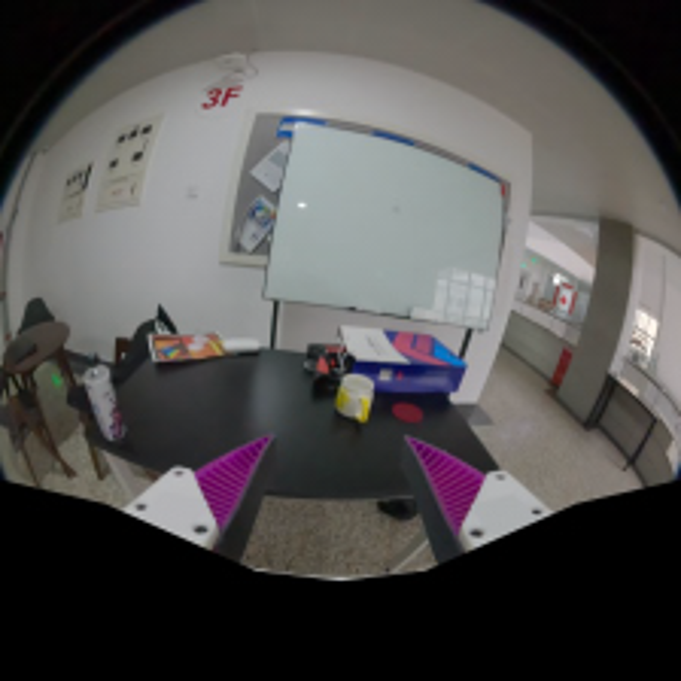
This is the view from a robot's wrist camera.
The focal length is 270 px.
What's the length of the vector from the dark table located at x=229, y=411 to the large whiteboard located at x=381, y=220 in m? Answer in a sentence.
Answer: As the crow flies, the dark table located at x=229, y=411 to the large whiteboard located at x=381, y=220 is 1.02 meters.
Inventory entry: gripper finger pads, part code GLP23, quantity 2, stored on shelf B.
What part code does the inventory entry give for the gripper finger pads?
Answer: The part code for the gripper finger pads is GLP23.
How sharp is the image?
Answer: Somewhat blurry, low resolution
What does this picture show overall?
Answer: A fisheye view of an indoor space where a two-fingered gripper faces a black table with a cup, a box and other items, in front of a whiteboard.
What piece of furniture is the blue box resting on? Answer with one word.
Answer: Table
